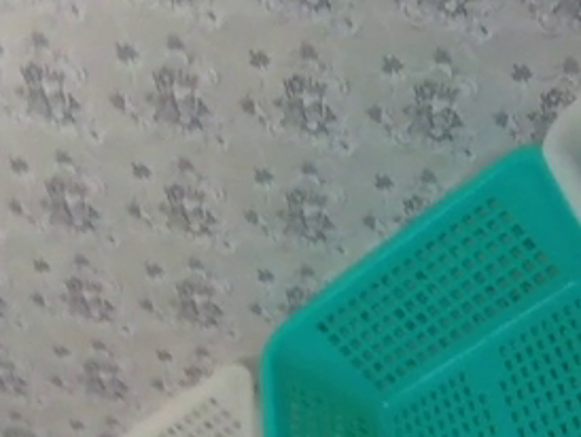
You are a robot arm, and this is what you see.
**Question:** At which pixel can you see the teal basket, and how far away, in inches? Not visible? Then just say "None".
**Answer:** (526, 412), 22 inches

